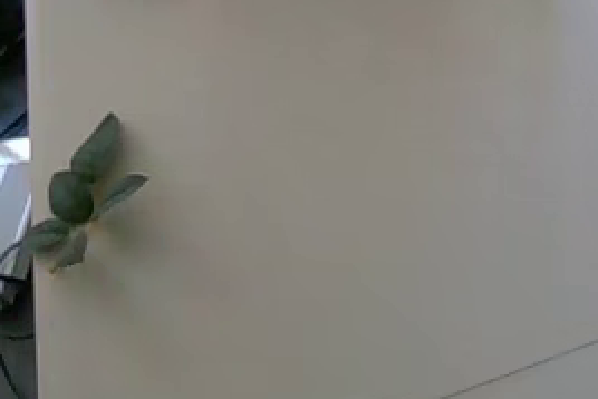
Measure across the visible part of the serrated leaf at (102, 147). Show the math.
True size ≈ 4.5 cm
Edges: (80, 174), (119, 128)
Size in pixels = √((119 − 80)² + (174 − 128)²) = 60 px
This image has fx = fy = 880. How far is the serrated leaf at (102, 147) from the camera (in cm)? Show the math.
Distance = focal length × true size / size in pixels = 880 × 4.5 / 60 = 66.0 cm
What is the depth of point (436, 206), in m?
0.552
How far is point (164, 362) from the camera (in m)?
0.533
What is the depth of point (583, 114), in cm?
56.6
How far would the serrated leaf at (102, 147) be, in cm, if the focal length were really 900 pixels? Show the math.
Distance = focal length × true size / size in pixels = 900 × 4.5 / 60 = 67.5 cm
